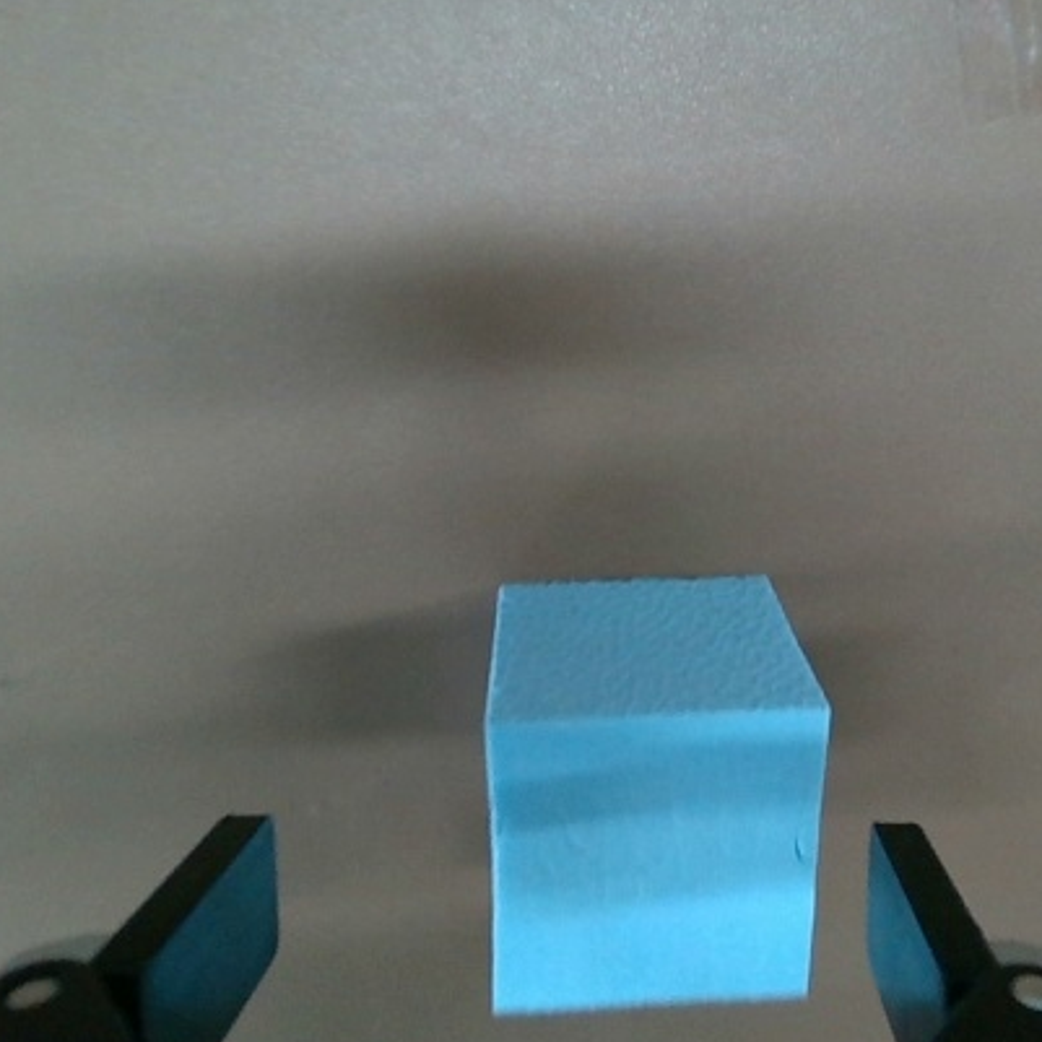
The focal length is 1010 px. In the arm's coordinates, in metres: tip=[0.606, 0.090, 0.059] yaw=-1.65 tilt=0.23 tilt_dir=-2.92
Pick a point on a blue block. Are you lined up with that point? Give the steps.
Blue block: pixel (658, 708)
Spot straight below the gripper: (575, 787)
Offset right in the picture ≈ 0.016 m
Offset up in the picture ≈ 0.012 m
Picture right, in the arm's axes = (cos(yaw), sin(yaw)) = (cos(-1.65), sin(-1.65)) = (-0.079, -0.997)
Picture up, in the arm's axes = (-sin(yaw), cos(yaw)) = (0.997, -0.079)
Move = offset right * picture right + offset up * picture up = 0.016 * (-0.079, -0.997) + 0.012 * (0.997, -0.079) = (0.011, -0.017) m
Goal = tip + move = (0.606, 0.090) + (0.011, -0.017) = (0.617, 0.073) m
Length of the move = sqrt(0.011^2 + (-0.017)^2) = 0.02025 m
Lined up (within 0.02 m)? 0.02025 >= 0.02, so no
